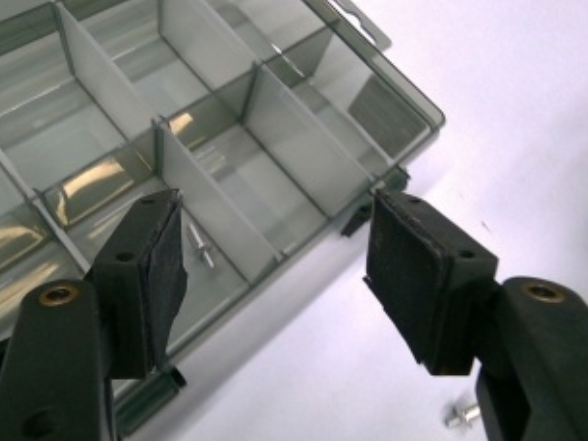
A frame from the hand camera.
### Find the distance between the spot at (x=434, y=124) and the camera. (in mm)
In camera coordinates, the spot at (x=434, y=124) has a depth of 180 mm.

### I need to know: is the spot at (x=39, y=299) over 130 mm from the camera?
No

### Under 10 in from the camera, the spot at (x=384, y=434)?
Yes

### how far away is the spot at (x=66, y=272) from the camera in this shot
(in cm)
The spot at (x=66, y=272) sits 15.0 cm from the camera.

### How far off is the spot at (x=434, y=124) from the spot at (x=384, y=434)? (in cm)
From the spot at (x=384, y=434) to the spot at (x=434, y=124) it is 12.6 cm.

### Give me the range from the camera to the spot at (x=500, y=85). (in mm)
Seen from the camera, the spot at (x=500, y=85) lies at a depth of 263 mm.

